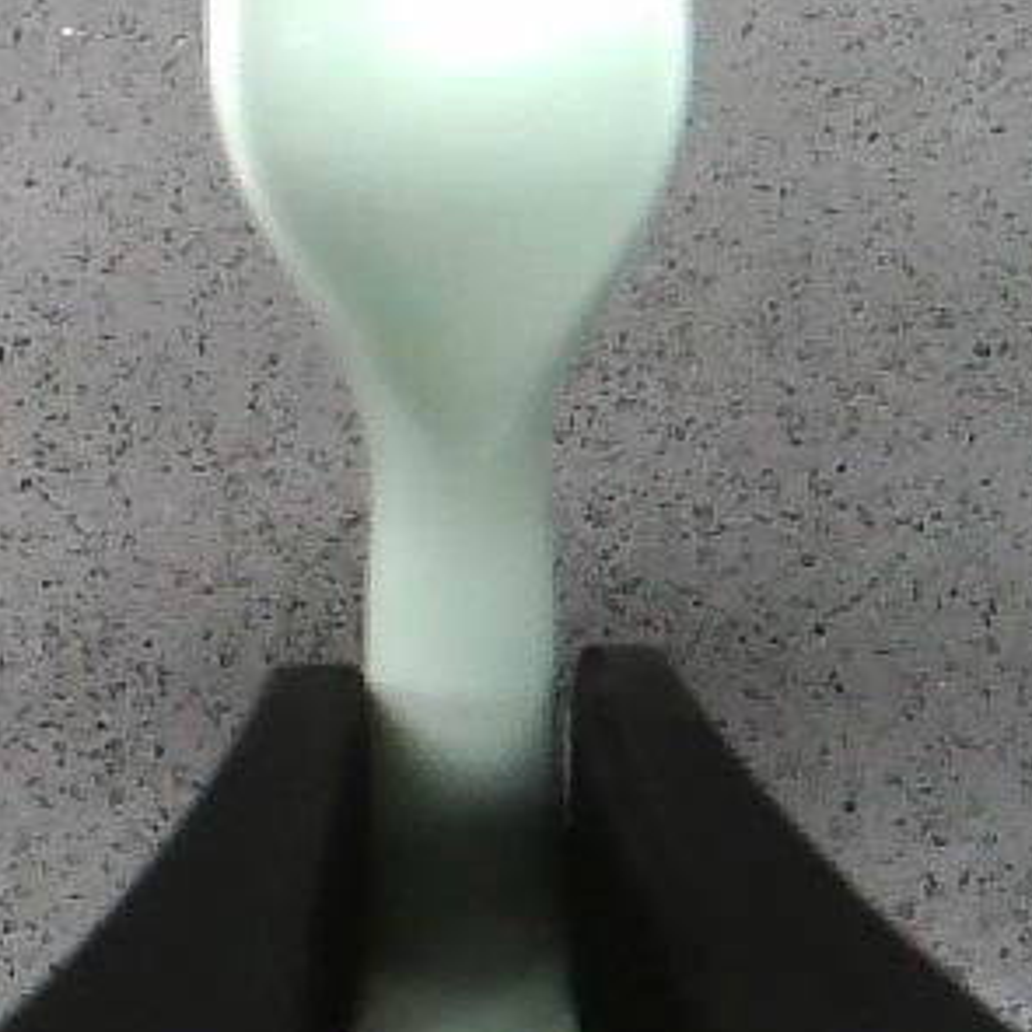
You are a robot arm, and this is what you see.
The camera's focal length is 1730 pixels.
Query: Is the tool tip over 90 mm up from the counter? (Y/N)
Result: Y
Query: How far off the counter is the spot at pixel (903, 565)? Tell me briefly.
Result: Its height is 0 mm.
